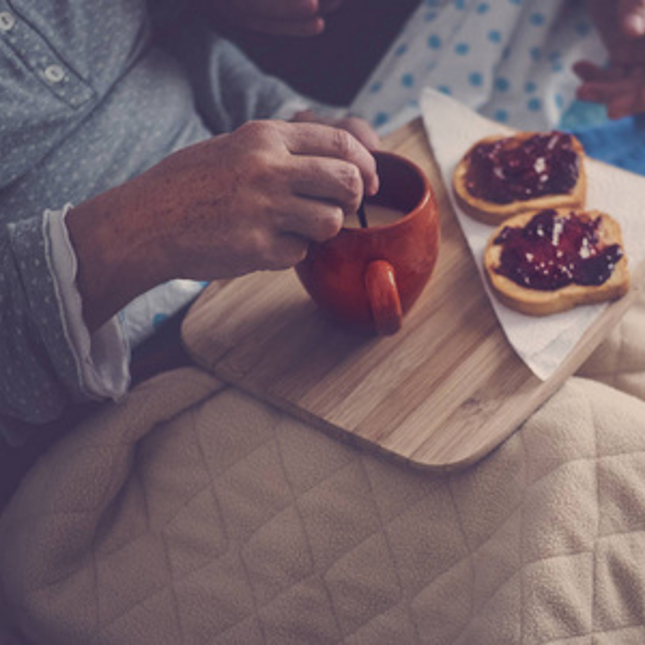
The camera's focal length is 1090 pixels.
Measured across, the wooden serving tray at [394, 373] comes to 10.0 inches.
Of the white paper napkin at [603, 194] and the red ceramic mug at [379, 254], the camera is closer to the red ceramic mug.
The wooden serving tray at [394, 373] sits 25.6 inches from the camera.
The camera sees the white sleeve cuff at [84, 345] at a depth of 24.1 inches.
The real-world length of the white sleeve cuff at [84, 345] comes to approximately 4.6 inches.
